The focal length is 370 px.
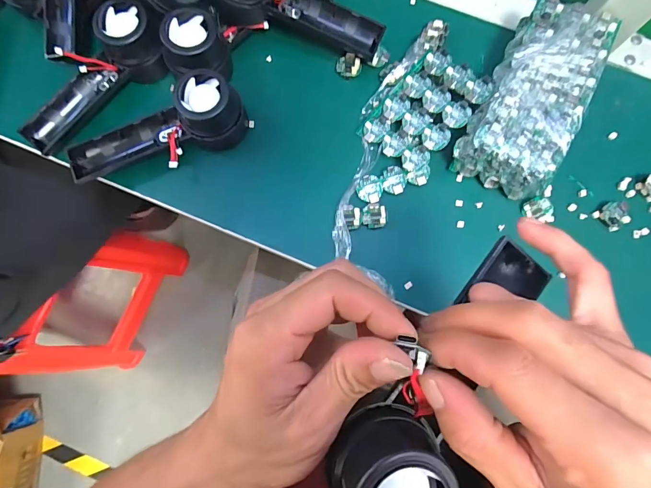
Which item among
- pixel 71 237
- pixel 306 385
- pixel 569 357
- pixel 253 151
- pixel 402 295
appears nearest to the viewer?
pixel 569 357

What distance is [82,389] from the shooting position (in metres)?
1.013

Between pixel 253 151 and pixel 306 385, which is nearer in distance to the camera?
pixel 306 385

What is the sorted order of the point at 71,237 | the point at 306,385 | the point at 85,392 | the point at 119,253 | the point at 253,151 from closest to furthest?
the point at 306,385 < the point at 253,151 < the point at 71,237 < the point at 119,253 < the point at 85,392

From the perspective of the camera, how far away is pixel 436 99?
337 millimetres

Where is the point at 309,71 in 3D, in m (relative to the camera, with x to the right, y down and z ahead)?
(-0.015, -0.170, 0.365)

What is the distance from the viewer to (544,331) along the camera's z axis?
0.479 feet

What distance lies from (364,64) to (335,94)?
40 mm

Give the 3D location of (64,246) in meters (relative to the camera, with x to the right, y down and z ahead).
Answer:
(-0.383, 0.003, 0.542)

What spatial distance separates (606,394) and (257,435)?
0.454 feet

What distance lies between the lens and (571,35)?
0.317m

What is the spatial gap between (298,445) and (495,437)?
0.274ft

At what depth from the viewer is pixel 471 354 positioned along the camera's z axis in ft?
0.495

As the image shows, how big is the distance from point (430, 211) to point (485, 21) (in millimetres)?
208

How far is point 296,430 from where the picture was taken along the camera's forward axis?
16.2 cm

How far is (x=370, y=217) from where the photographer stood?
336 mm

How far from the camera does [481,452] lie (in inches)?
5.95

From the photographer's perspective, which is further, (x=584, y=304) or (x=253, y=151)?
(x=253, y=151)

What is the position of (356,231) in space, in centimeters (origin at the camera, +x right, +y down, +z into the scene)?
(2.8, -1.2, 33.9)

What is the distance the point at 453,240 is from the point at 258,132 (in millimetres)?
213

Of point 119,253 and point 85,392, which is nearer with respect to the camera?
point 119,253

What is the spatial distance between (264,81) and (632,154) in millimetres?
361

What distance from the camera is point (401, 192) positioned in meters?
0.341
